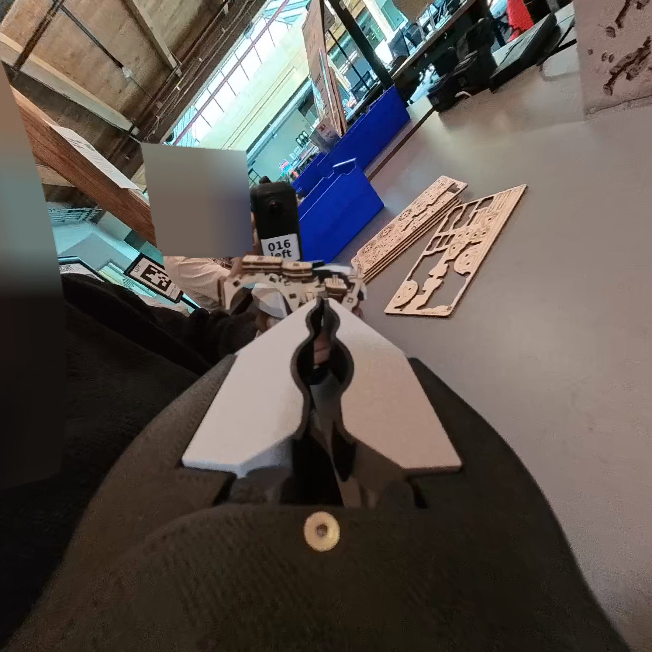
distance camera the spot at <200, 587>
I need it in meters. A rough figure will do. Roughly 0.04 m
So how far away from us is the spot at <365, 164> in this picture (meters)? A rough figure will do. Roughly 0.95 m
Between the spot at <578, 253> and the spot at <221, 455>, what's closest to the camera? The spot at <221, 455>
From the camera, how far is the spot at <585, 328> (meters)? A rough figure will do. Roughly 0.17 m
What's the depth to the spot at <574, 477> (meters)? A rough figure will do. Roughly 0.14 m
